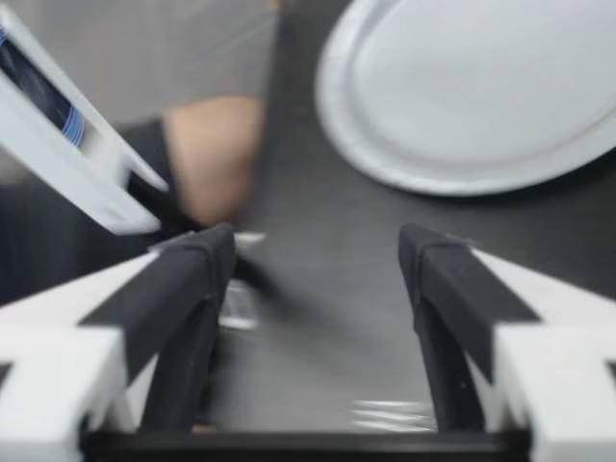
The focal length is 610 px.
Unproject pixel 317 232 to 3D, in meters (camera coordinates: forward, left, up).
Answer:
(0.430, -0.008, 0.005)

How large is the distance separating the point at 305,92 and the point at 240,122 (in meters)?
0.06

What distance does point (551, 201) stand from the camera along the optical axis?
0.35 m

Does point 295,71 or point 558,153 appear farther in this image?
point 295,71

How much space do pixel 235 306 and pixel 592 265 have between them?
0.766 ft

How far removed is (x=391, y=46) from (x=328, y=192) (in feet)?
0.43

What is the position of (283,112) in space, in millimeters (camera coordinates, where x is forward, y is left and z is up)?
(507, 18, 106)

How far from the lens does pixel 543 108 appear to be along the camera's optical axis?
38.1 centimetres

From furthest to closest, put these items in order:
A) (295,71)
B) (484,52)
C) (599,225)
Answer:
(295,71) → (484,52) → (599,225)

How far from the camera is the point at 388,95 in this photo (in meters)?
0.45

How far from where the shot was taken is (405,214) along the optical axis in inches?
15.75

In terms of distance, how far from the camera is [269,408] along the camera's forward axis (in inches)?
15.14

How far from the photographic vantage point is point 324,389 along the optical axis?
371mm

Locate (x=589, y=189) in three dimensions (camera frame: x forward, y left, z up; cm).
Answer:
(34.6, -16.1, 2.9)

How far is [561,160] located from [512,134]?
44 mm

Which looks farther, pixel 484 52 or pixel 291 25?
pixel 291 25

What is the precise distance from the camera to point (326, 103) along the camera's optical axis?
1.533 ft

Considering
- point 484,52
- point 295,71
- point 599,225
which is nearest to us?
point 599,225

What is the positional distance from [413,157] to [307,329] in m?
0.13

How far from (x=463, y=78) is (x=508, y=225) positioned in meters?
0.12

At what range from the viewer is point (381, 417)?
1.132 ft

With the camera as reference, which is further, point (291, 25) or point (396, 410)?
point (291, 25)

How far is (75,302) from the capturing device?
7.8cm
